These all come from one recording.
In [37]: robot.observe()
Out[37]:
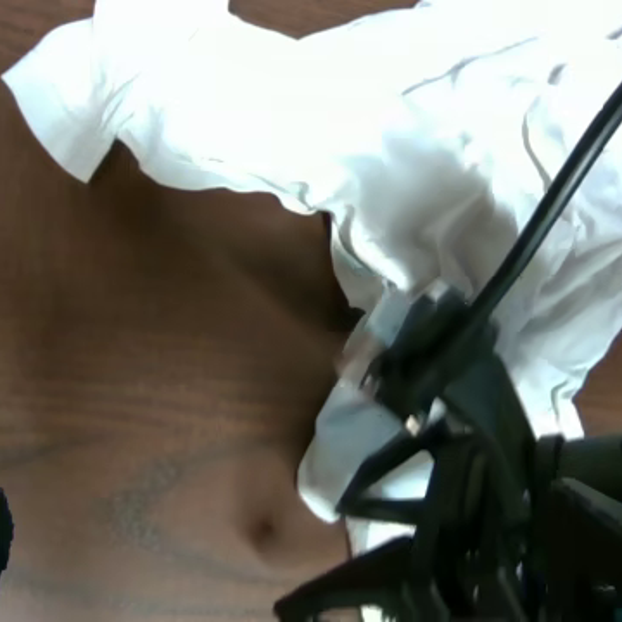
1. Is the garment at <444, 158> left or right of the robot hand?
Confirmed: right.
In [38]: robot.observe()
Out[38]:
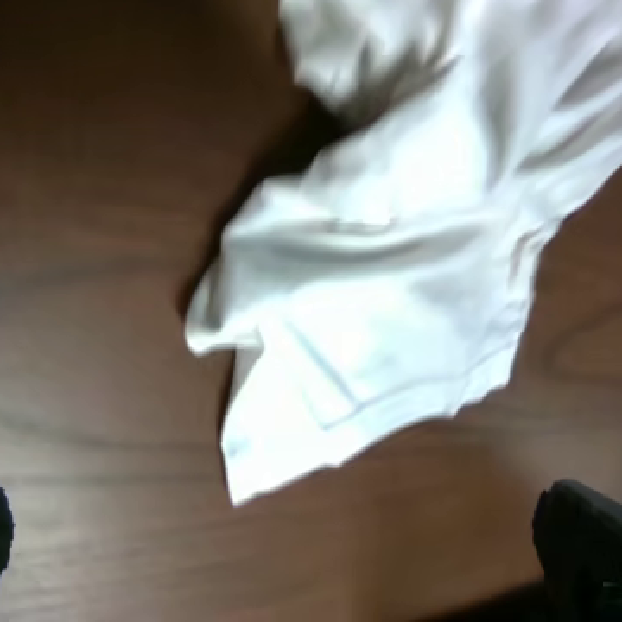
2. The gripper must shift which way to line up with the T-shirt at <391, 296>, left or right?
I'd say right.
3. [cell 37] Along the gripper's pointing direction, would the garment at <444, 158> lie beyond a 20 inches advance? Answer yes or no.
No.
